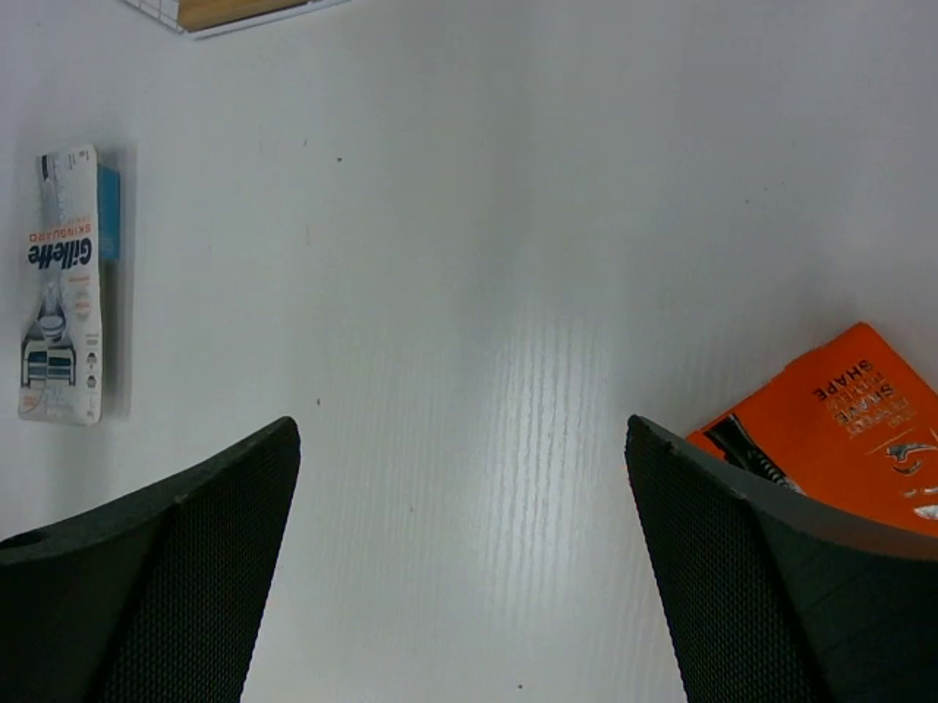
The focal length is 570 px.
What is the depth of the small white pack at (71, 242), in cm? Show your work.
Physical size ~ 20.0 cm
Endpoints: (52, 420), (82, 146)
Size in pixels = sqrt((82 - 52)**2 + (420 - 146)**2) = 276 px
Depth = focal length * physical size / size in pixels = 570 * 20.0 / 276 = 41.3 cm
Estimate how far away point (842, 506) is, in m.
0.19
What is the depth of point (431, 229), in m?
0.29
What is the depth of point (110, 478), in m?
0.42
